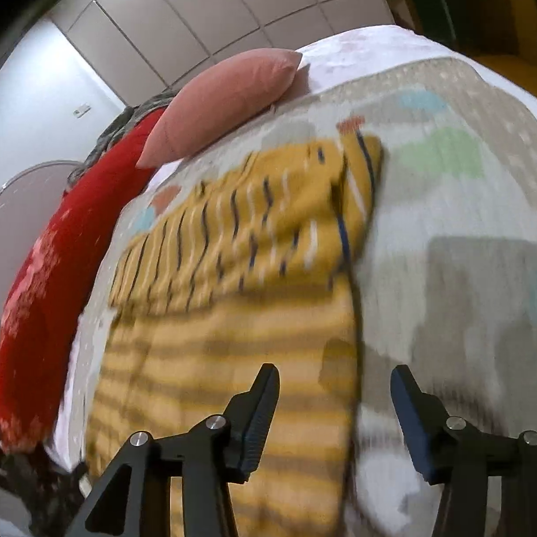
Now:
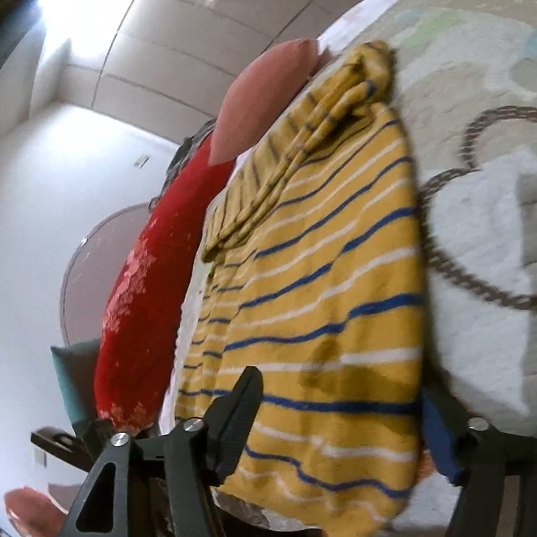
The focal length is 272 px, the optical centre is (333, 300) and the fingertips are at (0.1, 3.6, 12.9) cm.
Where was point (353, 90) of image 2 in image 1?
[321, 240]
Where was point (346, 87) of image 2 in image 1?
[311, 213]
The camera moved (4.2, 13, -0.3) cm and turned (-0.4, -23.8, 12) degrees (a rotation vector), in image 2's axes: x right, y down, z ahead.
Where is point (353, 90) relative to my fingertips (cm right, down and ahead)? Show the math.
Match in image 1: (321, 240)
Lens distortion: too large to triangulate
Depth by eye ≈ 17.9 cm
Right of the camera ≈ 1.7 cm
Down from the camera ≈ -17.7 cm
From the fingertips = (right, down, depth) − fingertips = (1.7, -17.7, 17.9) − (0.1, 3.6, 12.9) = (1.6, -21.3, 5.0) cm
Is that point where the fingertips would close? no
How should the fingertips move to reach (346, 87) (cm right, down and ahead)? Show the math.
Match in image 1: (311, 213)
Lens distortion: too large to triangulate
Depth by eye ≈ 19.5 cm
Right of the camera ≈ 1.2 cm
Down from the camera ≈ -19.7 cm
From the fingertips = (right, down, depth) − fingertips = (1.2, -19.7, 19.5) − (0.1, 3.6, 12.9) = (1.1, -23.3, 6.6) cm
Is that point where the fingertips would close? no
